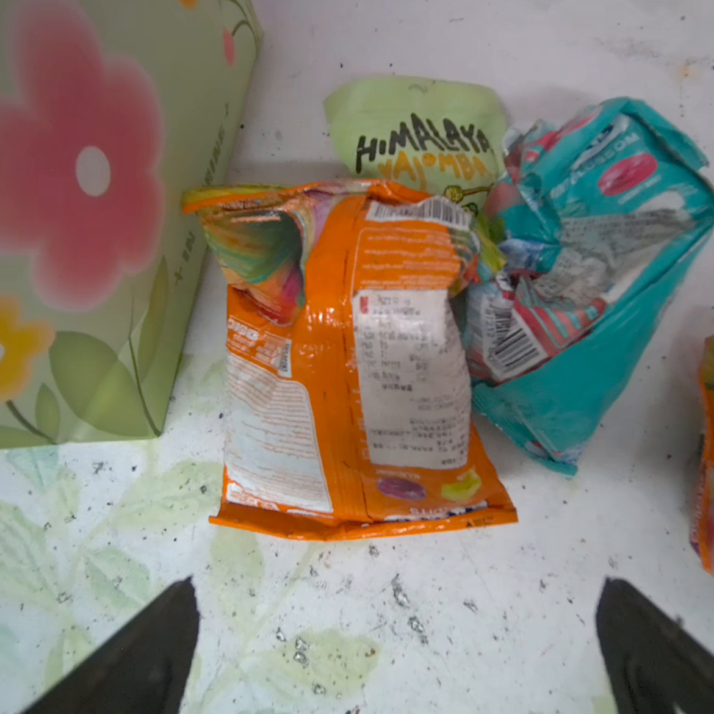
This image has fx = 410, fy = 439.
<question>If I poke the left side of the orange-and-white packet located at (354, 448), as seen in the image, does it move closer to the teal packet located at (602, 204)?</question>
<answer>yes</answer>
<question>If a horizontal line swept up the image from its bottom edge, which would it touch first, the orange-and-white packet located at (354, 448) or the pale green packet located at (415, 130)?</question>
<answer>the orange-and-white packet</answer>
<question>If air were blown at the teal packet located at (602, 204) from the photo's middle outward, which way would the teal packet located at (602, 204) be pushed, left or right?</question>
<answer>right</answer>
